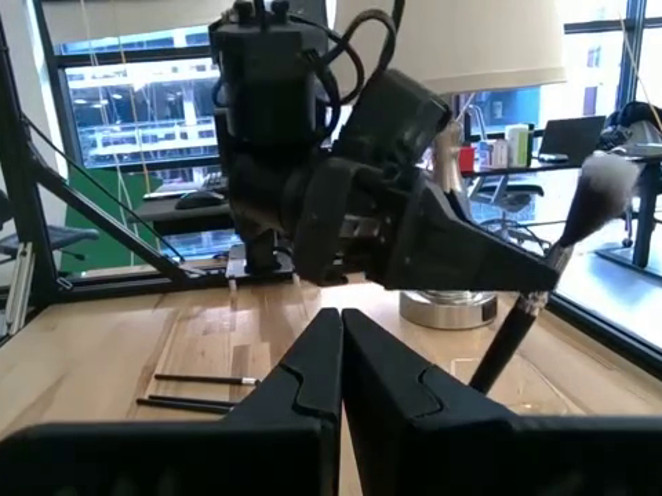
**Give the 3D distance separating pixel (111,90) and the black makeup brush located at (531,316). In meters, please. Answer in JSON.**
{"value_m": 3.82}

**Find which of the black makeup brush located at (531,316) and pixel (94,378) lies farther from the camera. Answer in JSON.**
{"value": "pixel (94,378)"}

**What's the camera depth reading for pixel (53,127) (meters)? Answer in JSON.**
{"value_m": 3.25}

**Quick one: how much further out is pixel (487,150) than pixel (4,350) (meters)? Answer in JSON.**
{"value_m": 1.84}

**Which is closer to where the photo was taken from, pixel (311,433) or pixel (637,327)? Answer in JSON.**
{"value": "pixel (311,433)"}

